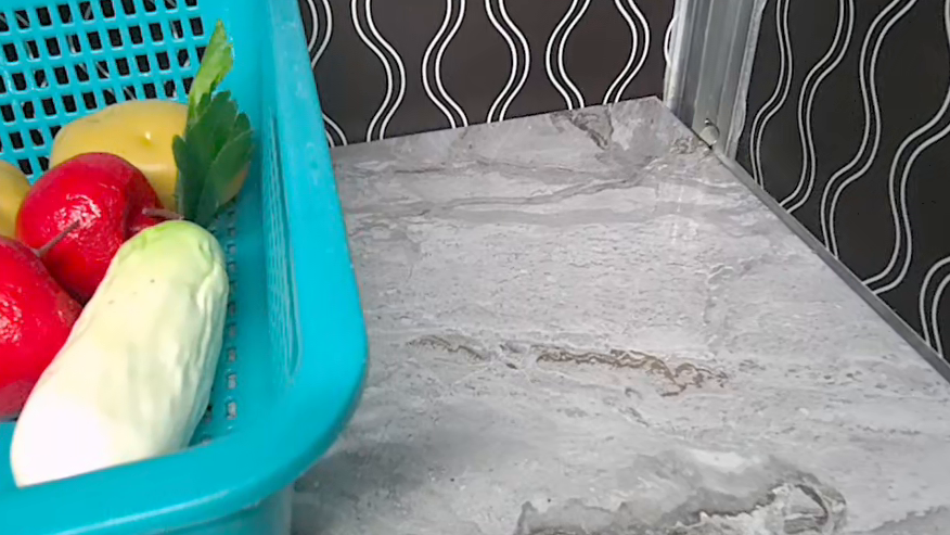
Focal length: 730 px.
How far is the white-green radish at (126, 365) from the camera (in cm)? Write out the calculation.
Actual span ≈ 4.8 cm
Opposite edges: (72, 332), (203, 412)
Span in the image = √((203 − 72)² + (412 − 332)²) = 153 px
Depth = focal length × actual span ÷ span in the image = 730 × 4.8 ÷ 153 = 22.9 cm
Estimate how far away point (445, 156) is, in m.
0.423
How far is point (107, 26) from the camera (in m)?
0.380
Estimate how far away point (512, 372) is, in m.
0.286
